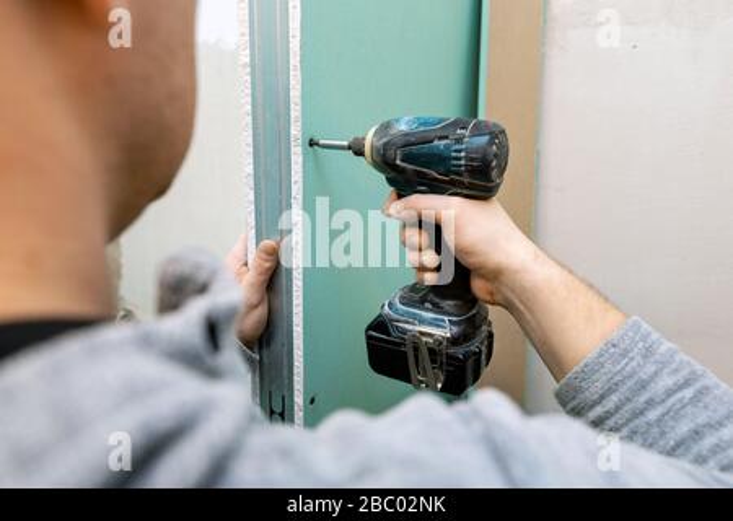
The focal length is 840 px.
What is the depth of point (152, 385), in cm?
36.3
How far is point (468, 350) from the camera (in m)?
0.731
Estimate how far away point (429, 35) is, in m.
0.895
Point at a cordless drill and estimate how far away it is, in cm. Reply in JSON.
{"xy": [443, 310], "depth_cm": 74.7}
